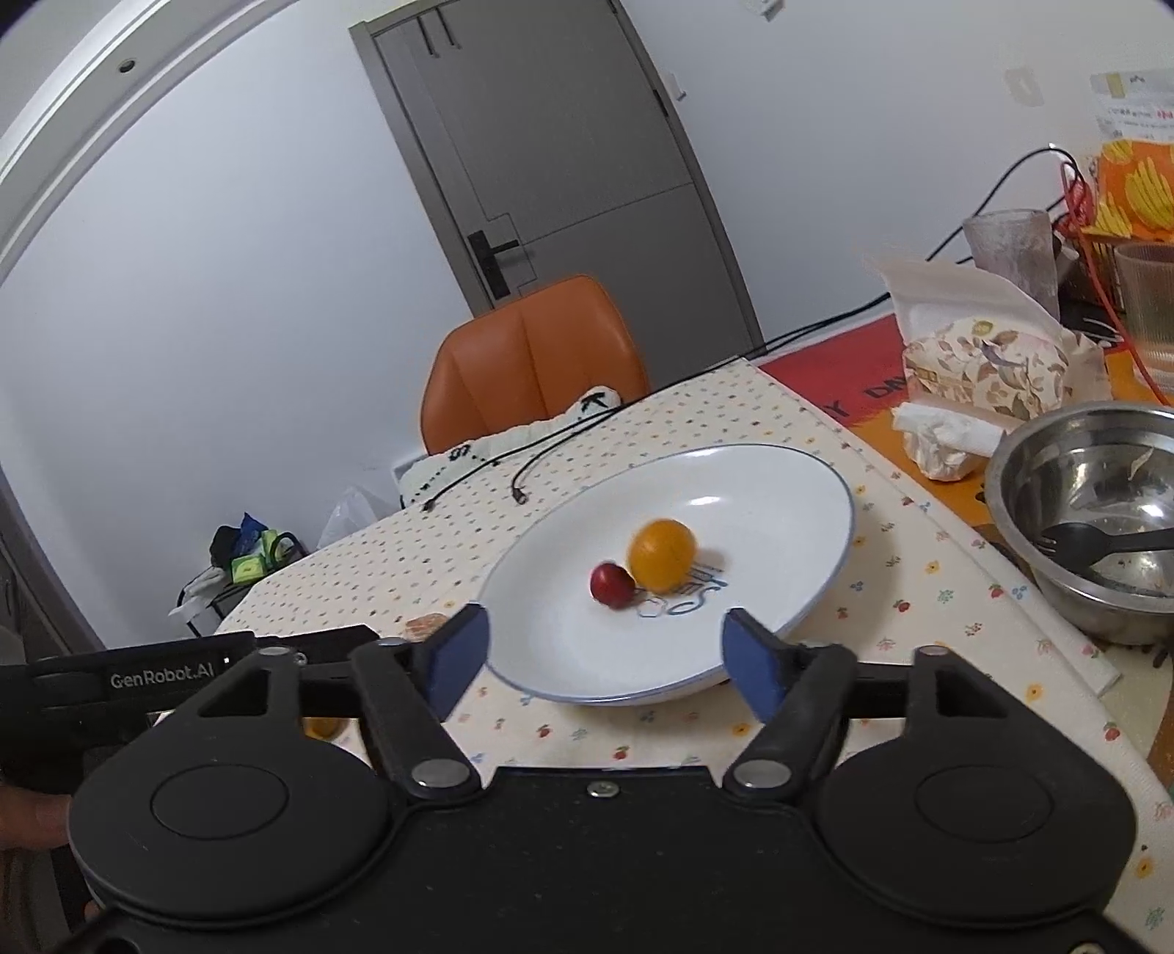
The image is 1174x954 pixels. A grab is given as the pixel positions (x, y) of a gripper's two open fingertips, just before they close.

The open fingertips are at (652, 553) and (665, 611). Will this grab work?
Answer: Yes

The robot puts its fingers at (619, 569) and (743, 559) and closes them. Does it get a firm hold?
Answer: Yes

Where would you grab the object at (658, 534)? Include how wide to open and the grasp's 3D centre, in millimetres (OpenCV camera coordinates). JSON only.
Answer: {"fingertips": [[579, 602], [722, 559]], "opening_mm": 82, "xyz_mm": [24, 52, 292]}

